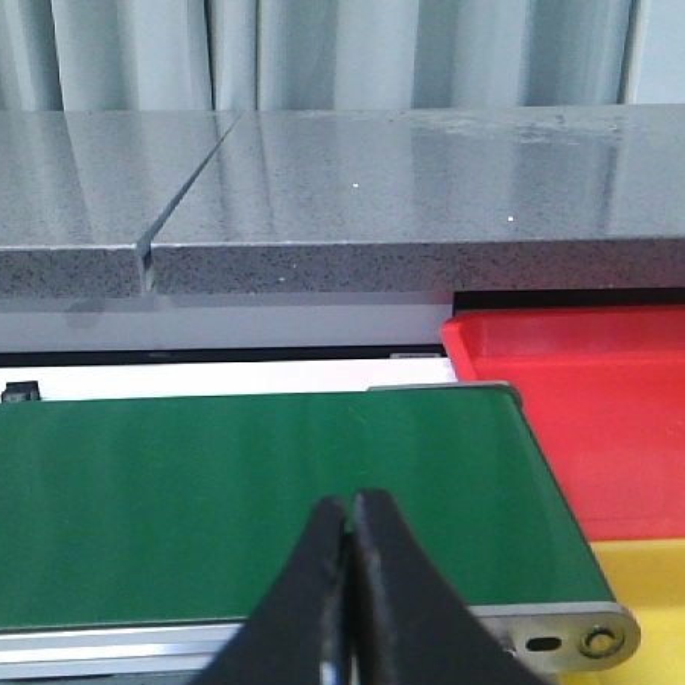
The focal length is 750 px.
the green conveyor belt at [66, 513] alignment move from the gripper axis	11.5 cm left, 9.7 cm down
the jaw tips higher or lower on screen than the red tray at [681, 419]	lower
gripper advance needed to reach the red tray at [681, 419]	34.2 cm
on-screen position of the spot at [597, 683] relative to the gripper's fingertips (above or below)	below
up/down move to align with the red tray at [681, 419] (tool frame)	14.2 cm down
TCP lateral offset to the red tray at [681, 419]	21.1 cm right
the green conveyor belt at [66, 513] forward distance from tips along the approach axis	16.0 cm
